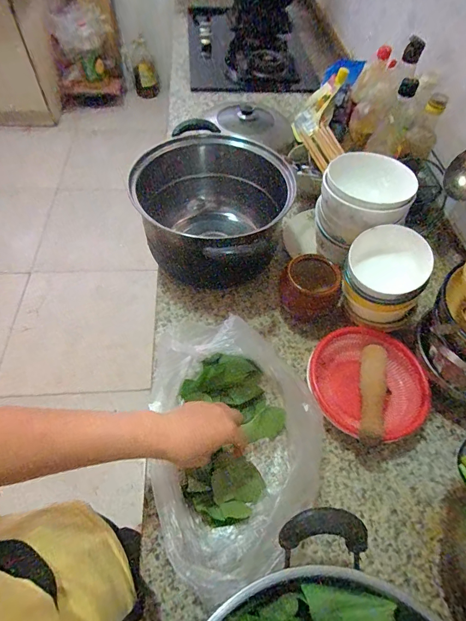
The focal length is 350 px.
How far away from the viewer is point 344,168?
604mm

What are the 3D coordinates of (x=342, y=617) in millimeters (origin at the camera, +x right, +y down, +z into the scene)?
(109, 304, 350)

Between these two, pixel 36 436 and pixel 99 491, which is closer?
pixel 36 436

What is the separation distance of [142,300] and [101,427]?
57.76 inches

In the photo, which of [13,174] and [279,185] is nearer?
[279,185]

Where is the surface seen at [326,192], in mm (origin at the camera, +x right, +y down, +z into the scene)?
(155, -196, 590)

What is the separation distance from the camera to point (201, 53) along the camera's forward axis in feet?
4.408

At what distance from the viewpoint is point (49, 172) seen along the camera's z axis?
228.0 cm

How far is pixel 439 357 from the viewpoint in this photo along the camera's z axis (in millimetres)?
531

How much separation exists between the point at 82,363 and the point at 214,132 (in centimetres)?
137.5

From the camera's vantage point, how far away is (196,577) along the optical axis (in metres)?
0.372

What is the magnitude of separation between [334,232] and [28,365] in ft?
5.123

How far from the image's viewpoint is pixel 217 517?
455 millimetres

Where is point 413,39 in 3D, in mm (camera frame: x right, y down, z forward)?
(369, -554, 722)

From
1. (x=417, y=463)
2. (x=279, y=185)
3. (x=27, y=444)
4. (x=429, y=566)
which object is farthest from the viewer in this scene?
(x=279, y=185)

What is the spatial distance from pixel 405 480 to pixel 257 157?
61.7cm

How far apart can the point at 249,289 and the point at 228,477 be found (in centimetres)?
33.2

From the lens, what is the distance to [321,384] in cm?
56.4

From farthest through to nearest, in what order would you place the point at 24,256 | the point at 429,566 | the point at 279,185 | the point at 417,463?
1. the point at 24,256
2. the point at 279,185
3. the point at 417,463
4. the point at 429,566

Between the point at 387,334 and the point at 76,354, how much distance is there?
5.028ft

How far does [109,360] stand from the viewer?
172.8 cm

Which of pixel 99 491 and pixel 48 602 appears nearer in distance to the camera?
pixel 48 602

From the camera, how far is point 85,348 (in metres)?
1.733
